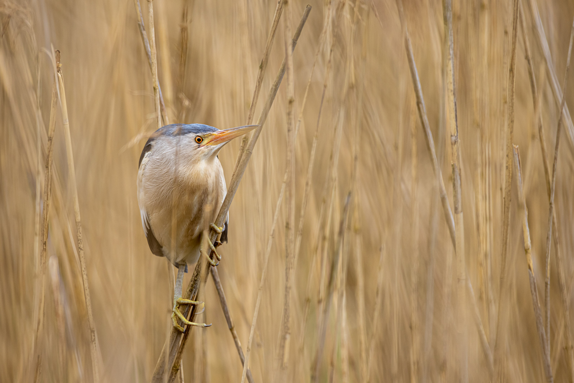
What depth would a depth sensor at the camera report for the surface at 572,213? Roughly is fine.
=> About 50 cm.
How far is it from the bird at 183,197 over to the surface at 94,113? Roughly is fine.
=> About 13 cm.
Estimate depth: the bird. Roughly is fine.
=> About 46 cm.
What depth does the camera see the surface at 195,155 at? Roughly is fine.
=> About 46 cm.
